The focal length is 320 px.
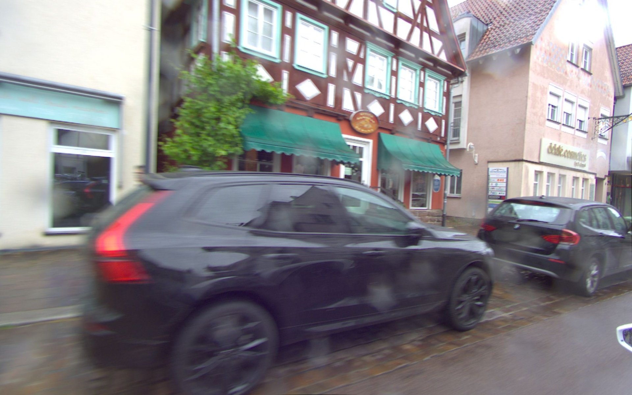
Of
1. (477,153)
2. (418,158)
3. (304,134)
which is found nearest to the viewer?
(304,134)

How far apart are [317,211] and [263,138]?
14.1 feet

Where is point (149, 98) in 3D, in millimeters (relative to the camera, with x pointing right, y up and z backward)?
(-2211, 1271, -4239)

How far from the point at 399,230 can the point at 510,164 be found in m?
13.1

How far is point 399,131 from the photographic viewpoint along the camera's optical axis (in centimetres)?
1099

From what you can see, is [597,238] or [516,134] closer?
[597,238]

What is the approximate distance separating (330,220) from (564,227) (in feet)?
14.6

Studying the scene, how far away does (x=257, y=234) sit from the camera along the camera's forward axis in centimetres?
252

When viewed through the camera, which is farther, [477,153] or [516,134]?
[477,153]

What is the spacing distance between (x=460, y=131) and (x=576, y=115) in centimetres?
649

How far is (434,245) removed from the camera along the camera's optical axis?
133 inches

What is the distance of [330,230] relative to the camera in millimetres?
2905

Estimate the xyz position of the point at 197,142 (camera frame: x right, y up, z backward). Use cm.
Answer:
(-248, 114, -667)

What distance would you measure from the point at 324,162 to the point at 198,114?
3.65 m

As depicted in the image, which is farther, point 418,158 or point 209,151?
point 418,158

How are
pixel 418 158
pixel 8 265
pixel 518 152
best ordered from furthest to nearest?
pixel 518 152, pixel 418 158, pixel 8 265

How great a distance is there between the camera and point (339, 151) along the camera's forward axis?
976cm

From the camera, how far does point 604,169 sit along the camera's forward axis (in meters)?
20.0

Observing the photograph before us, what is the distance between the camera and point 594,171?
703 inches

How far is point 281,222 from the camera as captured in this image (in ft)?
8.53

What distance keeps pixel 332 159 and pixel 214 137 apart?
364cm

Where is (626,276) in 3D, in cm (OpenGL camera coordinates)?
(636, -151, -669)

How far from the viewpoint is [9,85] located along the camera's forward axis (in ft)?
18.7
